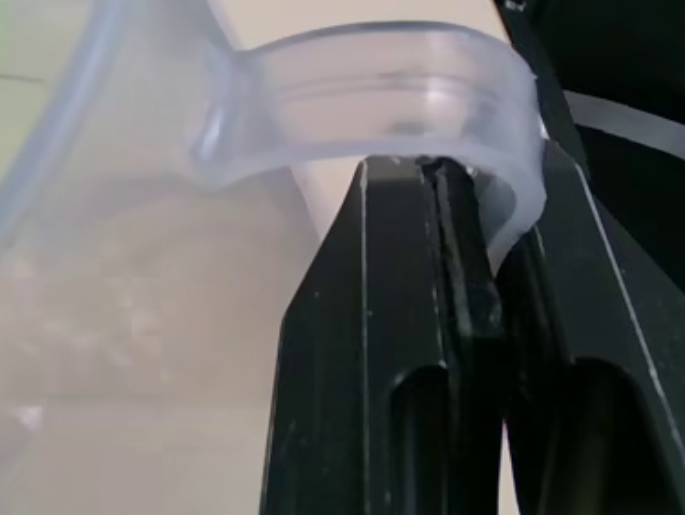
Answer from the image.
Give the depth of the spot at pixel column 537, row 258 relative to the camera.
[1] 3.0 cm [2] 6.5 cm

[2]

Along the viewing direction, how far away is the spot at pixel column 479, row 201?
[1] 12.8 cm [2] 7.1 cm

[2]

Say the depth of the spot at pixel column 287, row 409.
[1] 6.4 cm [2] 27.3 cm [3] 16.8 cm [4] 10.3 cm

[1]

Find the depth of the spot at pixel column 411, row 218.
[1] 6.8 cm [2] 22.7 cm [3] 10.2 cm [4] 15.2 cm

[1]

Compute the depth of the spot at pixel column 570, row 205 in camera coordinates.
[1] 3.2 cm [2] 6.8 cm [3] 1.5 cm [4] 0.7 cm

[2]

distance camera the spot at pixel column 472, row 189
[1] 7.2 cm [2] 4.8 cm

[1]

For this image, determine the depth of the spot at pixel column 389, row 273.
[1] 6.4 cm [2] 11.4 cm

[1]

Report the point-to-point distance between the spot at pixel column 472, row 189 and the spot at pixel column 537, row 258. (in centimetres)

1.1 cm.

